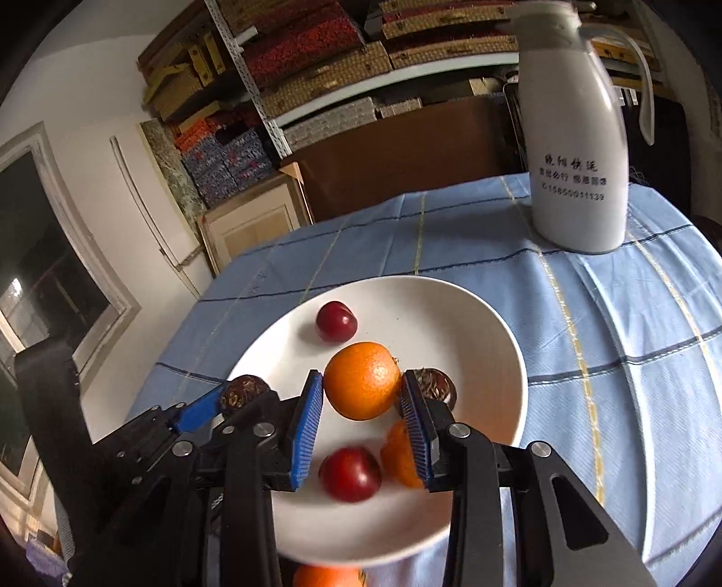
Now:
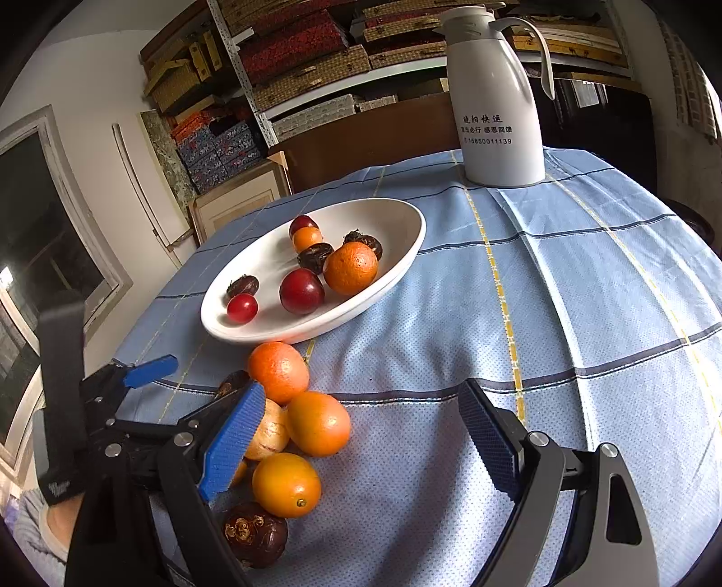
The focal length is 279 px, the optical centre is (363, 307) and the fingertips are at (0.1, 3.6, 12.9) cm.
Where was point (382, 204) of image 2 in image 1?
[442, 292]
